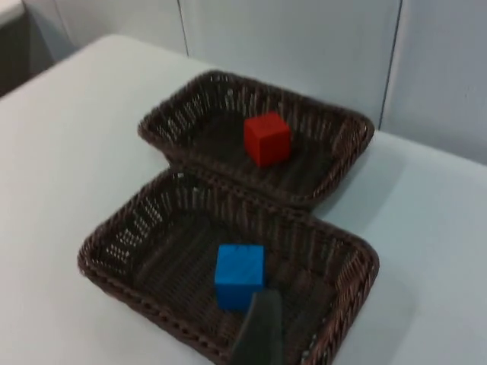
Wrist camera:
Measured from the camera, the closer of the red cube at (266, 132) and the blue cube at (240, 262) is the blue cube.
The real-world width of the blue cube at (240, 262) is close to 5.1cm.
